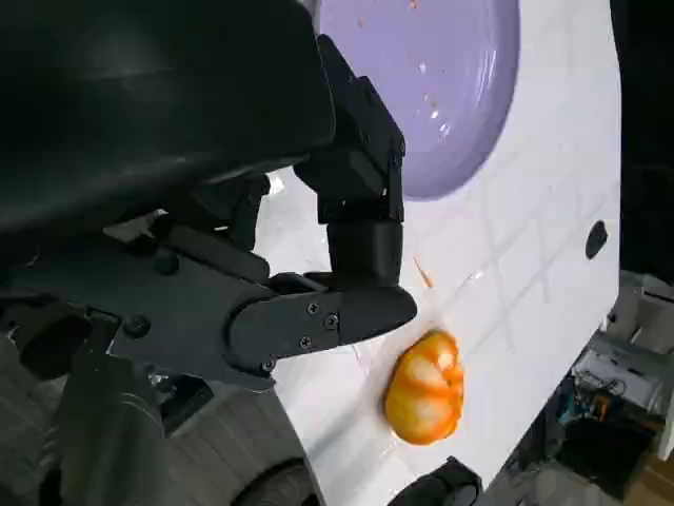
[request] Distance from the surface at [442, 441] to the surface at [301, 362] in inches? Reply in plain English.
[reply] Looks like 10.1 inches.
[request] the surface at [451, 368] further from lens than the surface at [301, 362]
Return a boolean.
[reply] True
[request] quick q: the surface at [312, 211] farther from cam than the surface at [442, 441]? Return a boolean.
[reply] False
